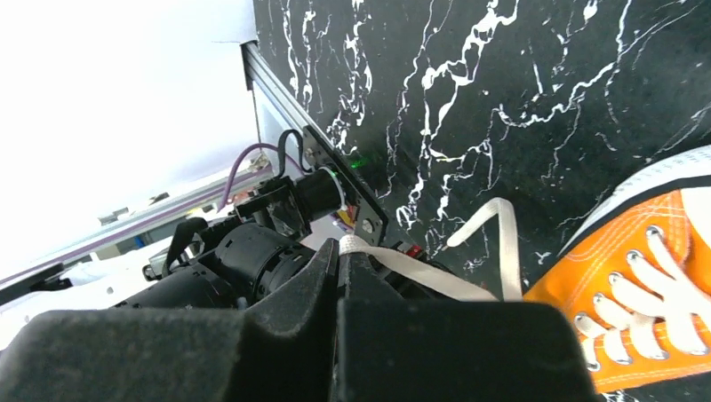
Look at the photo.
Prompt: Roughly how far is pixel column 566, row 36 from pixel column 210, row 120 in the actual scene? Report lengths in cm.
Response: roughly 64.9 cm

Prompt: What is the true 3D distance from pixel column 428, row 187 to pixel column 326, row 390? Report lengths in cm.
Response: I'd say 31.4 cm.

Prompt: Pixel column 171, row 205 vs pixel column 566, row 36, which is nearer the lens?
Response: Closer: pixel column 566, row 36

